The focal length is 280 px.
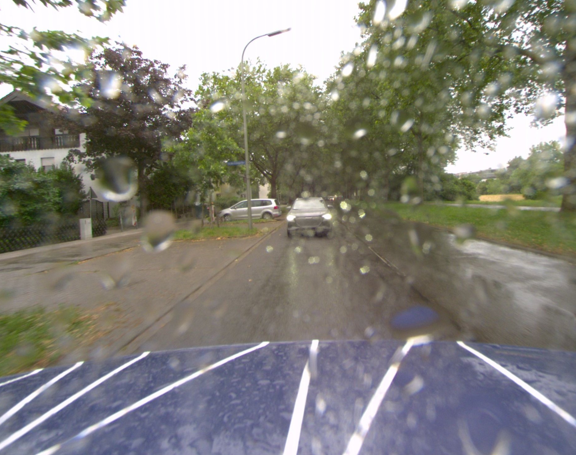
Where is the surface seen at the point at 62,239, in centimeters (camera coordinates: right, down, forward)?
(-979, 43, 1363)

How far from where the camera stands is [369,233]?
12395 mm

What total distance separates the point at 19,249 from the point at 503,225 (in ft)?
62.0

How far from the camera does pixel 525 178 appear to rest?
63421 millimetres

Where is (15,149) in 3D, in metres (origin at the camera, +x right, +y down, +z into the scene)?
(-20.72, -6.14, 23.45)

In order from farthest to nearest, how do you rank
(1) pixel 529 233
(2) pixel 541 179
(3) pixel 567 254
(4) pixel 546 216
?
1. (2) pixel 541 179
2. (4) pixel 546 216
3. (1) pixel 529 233
4. (3) pixel 567 254

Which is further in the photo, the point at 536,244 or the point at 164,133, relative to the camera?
the point at 164,133

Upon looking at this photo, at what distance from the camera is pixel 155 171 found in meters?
23.0

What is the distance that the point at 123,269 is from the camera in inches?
325

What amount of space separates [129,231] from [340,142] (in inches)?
1033

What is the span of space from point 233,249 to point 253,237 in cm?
251

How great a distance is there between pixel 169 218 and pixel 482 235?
20658mm

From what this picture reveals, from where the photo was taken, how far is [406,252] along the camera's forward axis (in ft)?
26.5

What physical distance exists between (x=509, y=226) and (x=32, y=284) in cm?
1474

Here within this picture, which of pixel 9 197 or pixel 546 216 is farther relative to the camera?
pixel 9 197

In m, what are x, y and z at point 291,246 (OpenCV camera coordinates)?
(0.20, 0.65, 10.63)

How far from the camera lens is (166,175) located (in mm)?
22646

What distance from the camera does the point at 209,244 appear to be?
1158cm

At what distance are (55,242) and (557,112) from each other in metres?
24.5

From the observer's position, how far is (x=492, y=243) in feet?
27.3

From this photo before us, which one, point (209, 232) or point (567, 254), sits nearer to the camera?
point (567, 254)

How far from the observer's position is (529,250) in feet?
22.8

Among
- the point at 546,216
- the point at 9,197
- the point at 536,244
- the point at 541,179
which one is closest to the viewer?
the point at 536,244
